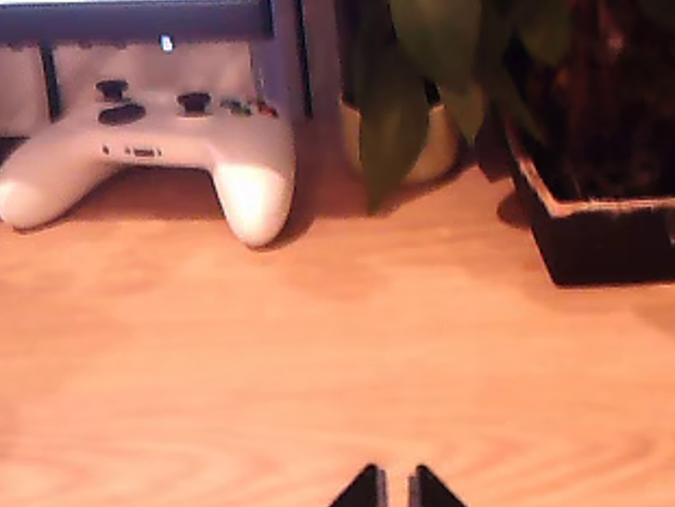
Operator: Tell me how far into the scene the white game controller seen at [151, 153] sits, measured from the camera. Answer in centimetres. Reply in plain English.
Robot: Maybe 50.8 centimeters.
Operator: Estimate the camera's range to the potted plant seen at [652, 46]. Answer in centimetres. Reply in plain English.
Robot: Maybe 46.2 centimeters.
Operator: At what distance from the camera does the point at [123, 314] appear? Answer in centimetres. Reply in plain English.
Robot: 42.6 centimeters, roughly.
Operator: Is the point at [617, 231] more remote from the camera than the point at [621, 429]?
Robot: Yes.
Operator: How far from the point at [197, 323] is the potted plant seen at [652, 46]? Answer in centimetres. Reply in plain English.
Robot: Somewhere around 24.6 centimeters.
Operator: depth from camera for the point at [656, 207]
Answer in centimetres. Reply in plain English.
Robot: Maybe 40.7 centimeters.
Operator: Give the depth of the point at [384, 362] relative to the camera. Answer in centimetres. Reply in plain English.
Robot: It's about 38.2 centimeters away.
